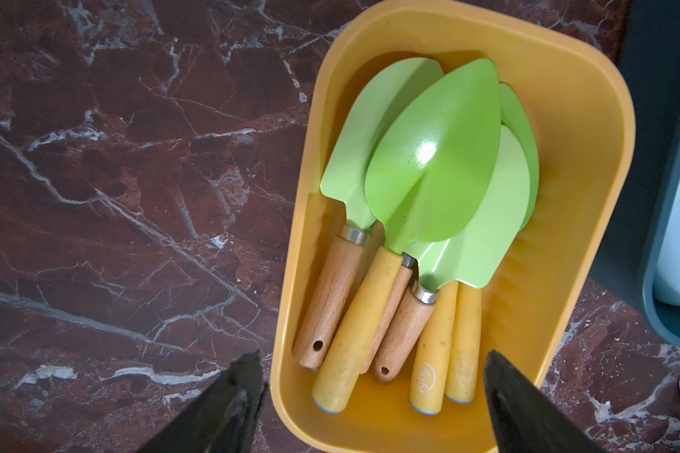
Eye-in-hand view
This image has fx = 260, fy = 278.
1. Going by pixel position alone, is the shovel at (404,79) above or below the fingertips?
The shovel at (404,79) appears above the fingertips in the picture.
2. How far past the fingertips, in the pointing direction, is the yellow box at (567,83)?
Looks like 9.1 cm.
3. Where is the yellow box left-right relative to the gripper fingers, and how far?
My estimate is 10.4 cm to the right.
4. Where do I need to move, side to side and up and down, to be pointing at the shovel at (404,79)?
You'd go 1.9 cm to the right and 8.8 cm up.
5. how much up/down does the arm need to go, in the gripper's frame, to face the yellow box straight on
Estimate: 8.6 cm up.
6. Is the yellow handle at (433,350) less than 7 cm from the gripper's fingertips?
no
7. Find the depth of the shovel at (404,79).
About 14.4 cm from the camera.
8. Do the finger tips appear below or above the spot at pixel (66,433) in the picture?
In the picture, the finger tips are above the spot at pixel (66,433).
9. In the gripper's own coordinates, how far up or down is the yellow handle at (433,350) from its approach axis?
The up/down move of the end effector in its own frame that lines it up with the yellow handle at (433,350) is 7.3 cm down.
